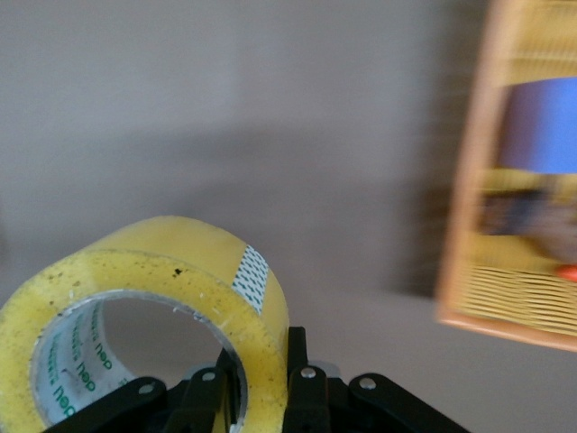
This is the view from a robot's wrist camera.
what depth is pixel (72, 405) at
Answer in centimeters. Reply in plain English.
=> Along the camera's viewing axis, pixel (72, 405) is 13.6 centimeters out.
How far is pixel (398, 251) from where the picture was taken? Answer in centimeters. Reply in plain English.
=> From the lens, pixel (398, 251) is about 33.0 centimeters away.
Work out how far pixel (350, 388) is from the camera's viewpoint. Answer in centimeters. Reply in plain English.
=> From the lens, pixel (350, 388) is about 11.0 centimeters away.
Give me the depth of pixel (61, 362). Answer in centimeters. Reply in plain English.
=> The camera is separated from pixel (61, 362) by 13.4 centimeters.
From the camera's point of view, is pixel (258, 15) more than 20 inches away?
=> no
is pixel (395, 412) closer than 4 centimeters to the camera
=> no
